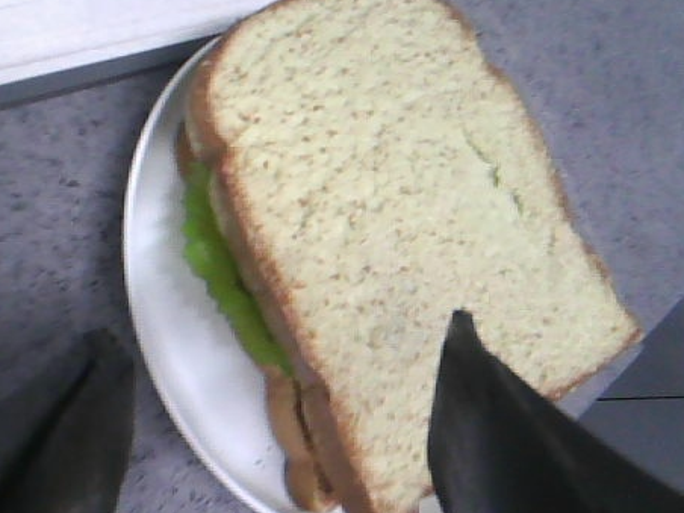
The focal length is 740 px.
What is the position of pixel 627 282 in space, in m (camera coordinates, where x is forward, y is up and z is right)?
(0.388, -0.013, 0.144)

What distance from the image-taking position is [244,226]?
19.2 centimetres

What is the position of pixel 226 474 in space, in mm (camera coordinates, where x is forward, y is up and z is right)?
(208, -60, -32)

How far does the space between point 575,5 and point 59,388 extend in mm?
392

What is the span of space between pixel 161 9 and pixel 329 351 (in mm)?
129

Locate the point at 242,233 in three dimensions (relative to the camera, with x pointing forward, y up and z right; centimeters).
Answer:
(19.3, 0.6, -2.6)

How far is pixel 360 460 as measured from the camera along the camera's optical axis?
0.649ft

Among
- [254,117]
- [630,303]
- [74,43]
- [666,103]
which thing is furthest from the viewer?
[666,103]

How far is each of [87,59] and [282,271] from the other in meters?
0.093

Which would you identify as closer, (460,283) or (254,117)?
(254,117)

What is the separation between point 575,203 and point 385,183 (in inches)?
7.55

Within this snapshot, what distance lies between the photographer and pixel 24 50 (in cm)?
21.0

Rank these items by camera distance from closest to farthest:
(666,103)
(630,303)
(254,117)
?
(254,117) → (630,303) → (666,103)

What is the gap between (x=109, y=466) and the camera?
10.6 cm

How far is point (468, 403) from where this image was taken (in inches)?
4.13

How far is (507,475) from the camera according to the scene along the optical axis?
0.305ft

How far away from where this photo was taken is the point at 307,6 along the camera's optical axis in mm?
211

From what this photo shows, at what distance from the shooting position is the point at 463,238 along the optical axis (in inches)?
8.78

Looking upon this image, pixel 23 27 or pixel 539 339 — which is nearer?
pixel 23 27

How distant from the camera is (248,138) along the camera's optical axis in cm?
19.5

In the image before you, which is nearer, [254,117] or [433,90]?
[254,117]

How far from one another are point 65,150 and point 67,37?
35 mm

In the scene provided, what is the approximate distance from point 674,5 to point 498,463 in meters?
0.473
